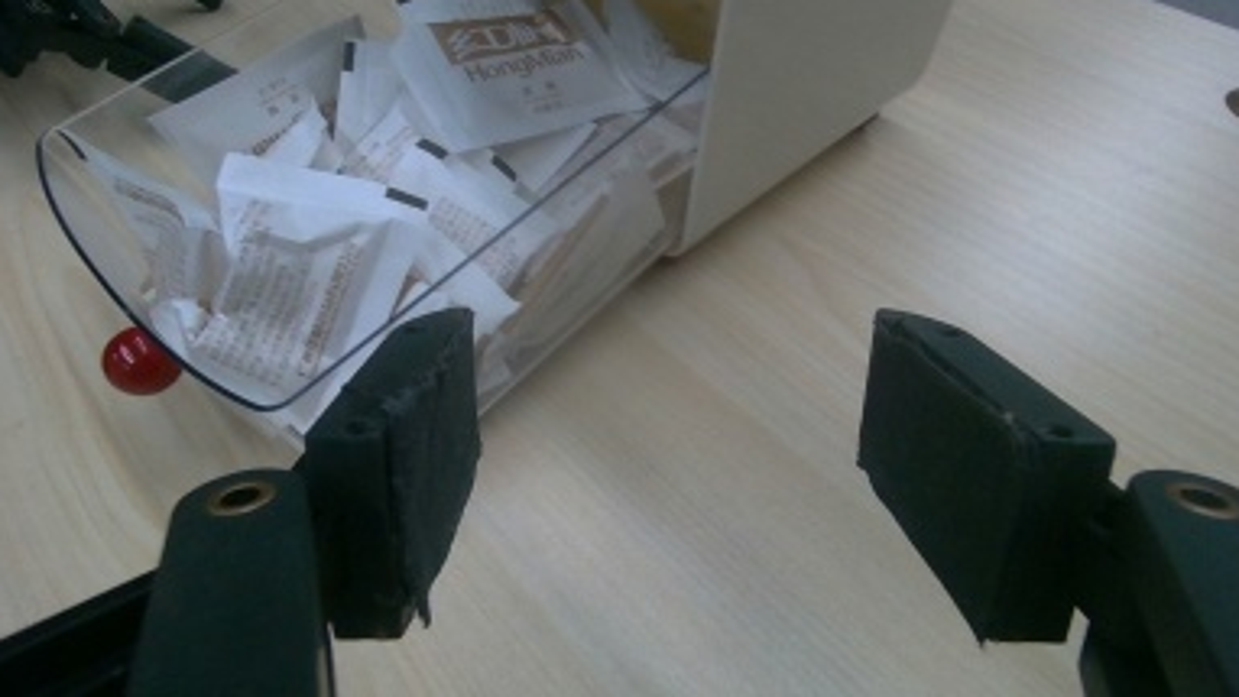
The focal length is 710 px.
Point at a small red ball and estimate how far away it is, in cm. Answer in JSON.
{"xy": [141, 367], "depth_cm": 16.6}
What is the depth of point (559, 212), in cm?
17.9
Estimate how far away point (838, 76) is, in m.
0.231
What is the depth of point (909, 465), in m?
0.088
